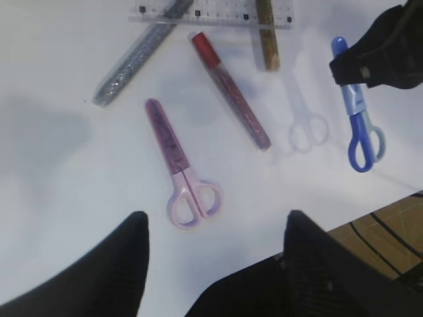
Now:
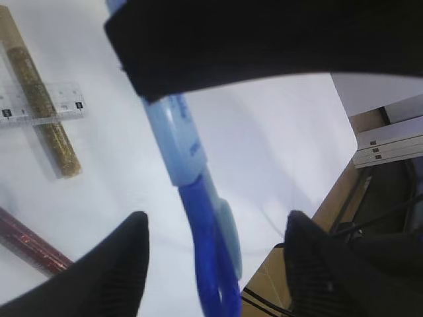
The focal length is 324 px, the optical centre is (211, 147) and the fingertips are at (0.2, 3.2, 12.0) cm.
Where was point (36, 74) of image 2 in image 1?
out of view
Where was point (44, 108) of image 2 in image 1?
[267, 17]
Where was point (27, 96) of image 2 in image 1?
[259, 7]
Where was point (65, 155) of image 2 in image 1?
[271, 55]
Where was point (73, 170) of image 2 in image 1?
[274, 67]
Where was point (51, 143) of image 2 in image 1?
[265, 44]
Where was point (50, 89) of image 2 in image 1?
[274, 4]
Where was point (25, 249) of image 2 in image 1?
[234, 101]
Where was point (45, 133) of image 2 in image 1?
[263, 36]
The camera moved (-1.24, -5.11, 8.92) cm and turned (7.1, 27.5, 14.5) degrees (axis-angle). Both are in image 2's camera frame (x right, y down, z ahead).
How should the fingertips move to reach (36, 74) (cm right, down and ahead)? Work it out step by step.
In image 1: out of view, so can't triangulate
Depth by eye: about 23.3 cm
Right of the camera = (x - centre x) * depth / focal length = (36 - 211) * 23.3 / 324 = -12.6 cm
Down from the camera = (y - centre y) * depth / focal length = (74 - 147) * 23.3 / 324 = -5.2 cm
Offset = (right, down, depth) - fingertips = (-12.6, -5.2, 23.3) - (0.2, 3.2, 12.0) = (-12.8, -8.4, 11.3) cm
Would the fingertips close on that exact spot? no
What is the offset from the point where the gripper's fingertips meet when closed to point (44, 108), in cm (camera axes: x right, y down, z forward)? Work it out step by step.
In image 1: (267, 17)
Lens distortion: small
With the camera's turn undone = (267, 17) rotated by (-7.1, -27.5, -14.5) degrees = (79, 66)
Shift in y = 66 - 108 = -42 px
Pixels from centre = 66 - 147 = -81 px
Depth = (focal length * move down - pixels from centre * move ahead) / shift = (324 * (-5.11) - (-81) * 8.92) / (-42) = (-1655.64 - (-722.52)) / (-42) = -933.12 / (-42) = 22.2 cm
Right of the camera = (x - centre x) * depth / focal length = (44 - 211) * 22.2 / 324 = -11.4 cm
Down from the camera = (y - centre y) * depth / focal length = (108 - 147) * 22.2 / 324 = -2.7 cm
Offset = (right, down, depth) - fingertips = (-11.4, -2.7, 22.2) - (0.2, 3.2, 12.0) = (-11.6, -5.9, 10.2) cm
Would the fingertips close on that exact spot? no
